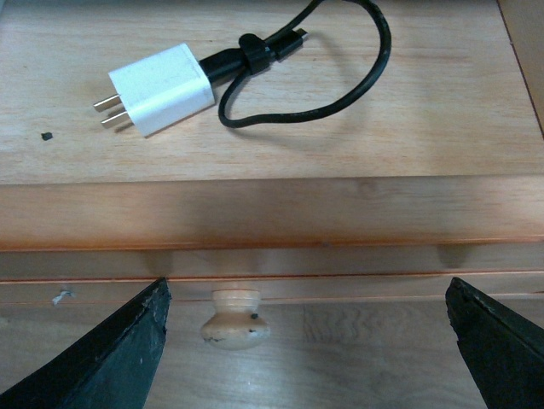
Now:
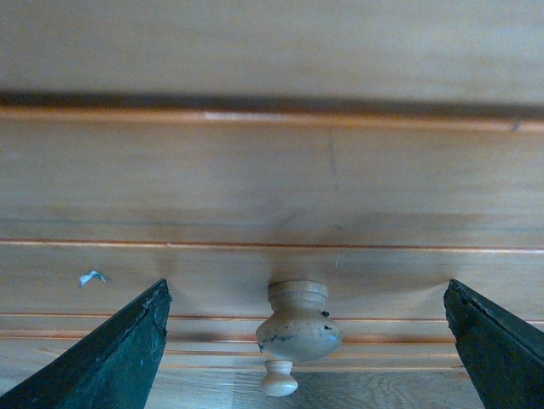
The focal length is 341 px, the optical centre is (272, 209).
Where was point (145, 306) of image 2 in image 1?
on the gripper
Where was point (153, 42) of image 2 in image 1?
out of view
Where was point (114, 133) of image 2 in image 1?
out of view
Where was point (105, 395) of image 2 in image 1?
on the gripper
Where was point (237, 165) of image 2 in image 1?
out of view
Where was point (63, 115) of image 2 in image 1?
out of view
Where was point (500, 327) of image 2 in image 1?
on the gripper
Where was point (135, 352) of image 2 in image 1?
on the gripper
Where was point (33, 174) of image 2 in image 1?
out of view
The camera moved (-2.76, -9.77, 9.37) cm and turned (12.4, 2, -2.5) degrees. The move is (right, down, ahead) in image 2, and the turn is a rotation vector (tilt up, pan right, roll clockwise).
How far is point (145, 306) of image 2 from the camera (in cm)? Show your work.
Same point in image 1: it moves with the camera, so can't triangulate
Depth by eye ≈ 8.0 cm
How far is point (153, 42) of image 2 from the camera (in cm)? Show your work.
Same point in image 1: out of view, so can't triangulate
Depth by eye ≈ 4.4 cm
